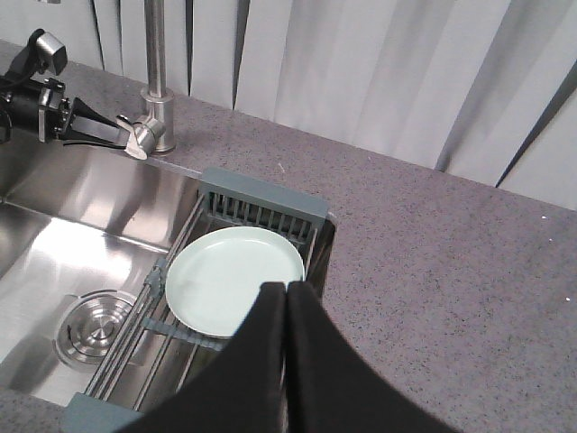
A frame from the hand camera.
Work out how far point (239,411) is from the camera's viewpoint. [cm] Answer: 6.3cm
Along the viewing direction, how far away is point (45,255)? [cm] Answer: 75.0cm
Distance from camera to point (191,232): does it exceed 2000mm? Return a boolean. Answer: false
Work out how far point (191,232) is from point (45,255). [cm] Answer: 28.2cm
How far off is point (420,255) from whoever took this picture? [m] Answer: 0.621m
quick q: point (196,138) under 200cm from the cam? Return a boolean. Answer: true
